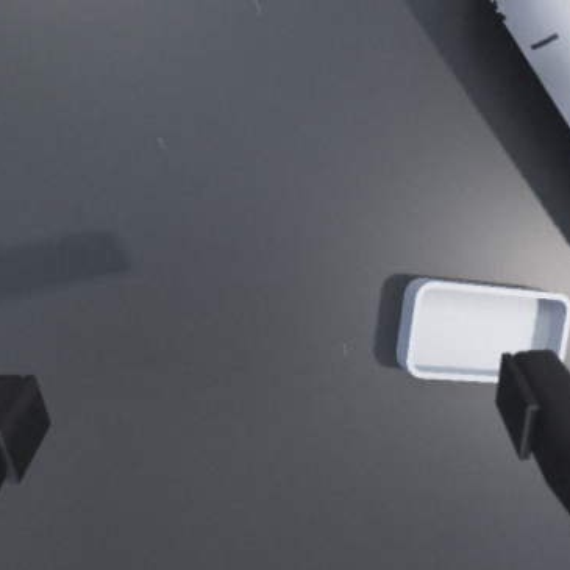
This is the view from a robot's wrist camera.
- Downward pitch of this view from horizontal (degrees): 77°
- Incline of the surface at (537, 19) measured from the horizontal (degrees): 75°
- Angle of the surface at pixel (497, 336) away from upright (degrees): 90°
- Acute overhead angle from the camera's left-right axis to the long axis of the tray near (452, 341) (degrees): 6°
